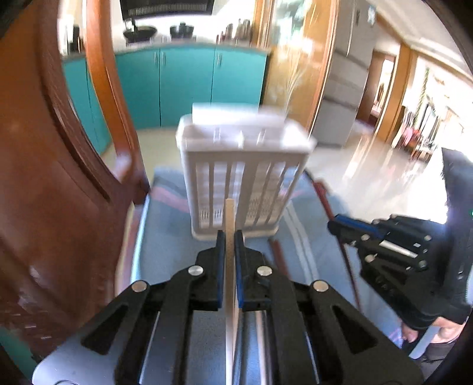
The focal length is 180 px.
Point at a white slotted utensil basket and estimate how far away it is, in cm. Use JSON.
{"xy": [245, 175], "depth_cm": 19.9}
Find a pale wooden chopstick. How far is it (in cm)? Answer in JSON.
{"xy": [230, 219], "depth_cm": 14.0}
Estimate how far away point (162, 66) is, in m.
1.073
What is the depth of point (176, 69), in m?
1.116
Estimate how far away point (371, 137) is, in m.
2.720
